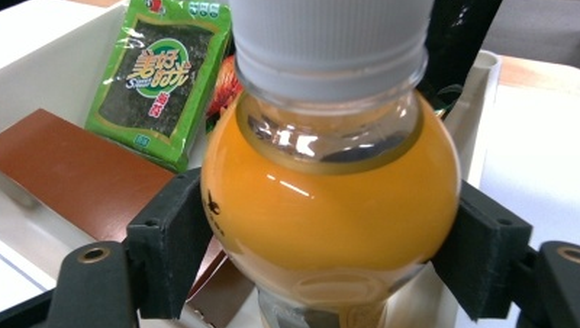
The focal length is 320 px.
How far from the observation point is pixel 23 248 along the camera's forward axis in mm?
189

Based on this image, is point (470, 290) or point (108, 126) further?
point (108, 126)

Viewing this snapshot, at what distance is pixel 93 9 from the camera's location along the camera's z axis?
1.565 ft

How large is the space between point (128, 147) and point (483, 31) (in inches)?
9.09

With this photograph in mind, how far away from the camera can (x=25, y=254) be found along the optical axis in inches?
7.21

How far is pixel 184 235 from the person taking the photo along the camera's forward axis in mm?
78

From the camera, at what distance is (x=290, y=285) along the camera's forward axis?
0.208ft

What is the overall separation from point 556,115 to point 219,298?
0.287 metres

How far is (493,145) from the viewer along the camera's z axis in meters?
0.237

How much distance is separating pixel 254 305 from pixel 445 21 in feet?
0.540

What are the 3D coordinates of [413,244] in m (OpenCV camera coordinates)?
(0.024, 0.016, 0.061)

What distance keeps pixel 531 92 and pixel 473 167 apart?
0.211 m

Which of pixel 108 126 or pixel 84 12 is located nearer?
pixel 108 126

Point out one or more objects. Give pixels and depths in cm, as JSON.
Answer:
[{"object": "bottle", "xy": [326, 211], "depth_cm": 5.7}]

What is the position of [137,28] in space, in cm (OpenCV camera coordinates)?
(-12.5, -11.1, 25.5)

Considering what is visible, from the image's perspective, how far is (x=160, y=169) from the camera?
16.8 centimetres

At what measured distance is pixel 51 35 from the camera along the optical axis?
0.427 m

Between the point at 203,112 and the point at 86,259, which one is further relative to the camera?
the point at 203,112
